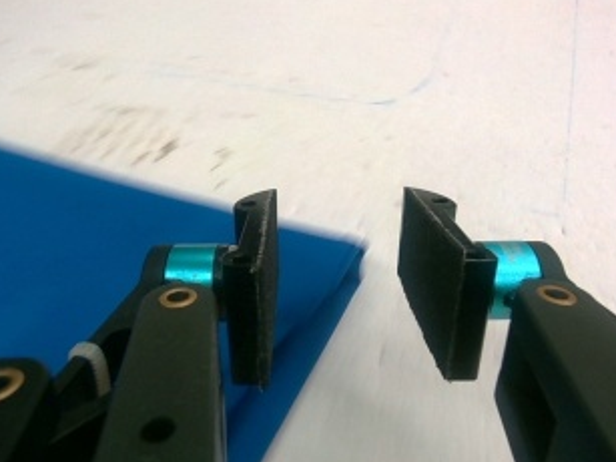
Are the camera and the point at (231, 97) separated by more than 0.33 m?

nope

